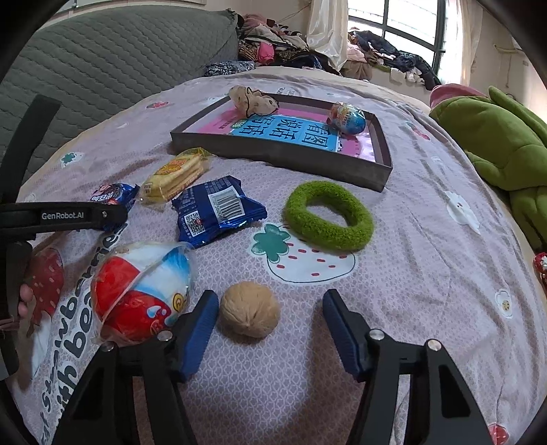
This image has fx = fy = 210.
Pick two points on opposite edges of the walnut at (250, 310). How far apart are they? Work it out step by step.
True size ≈ 3.1 cm
Edge pixels: (221, 297), (278, 323)
Apparent size = √((278 - 221)² + (323 - 297)²) = 63 px
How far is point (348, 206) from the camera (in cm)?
17.7
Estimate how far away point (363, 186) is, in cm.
23.0
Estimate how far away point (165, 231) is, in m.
0.16
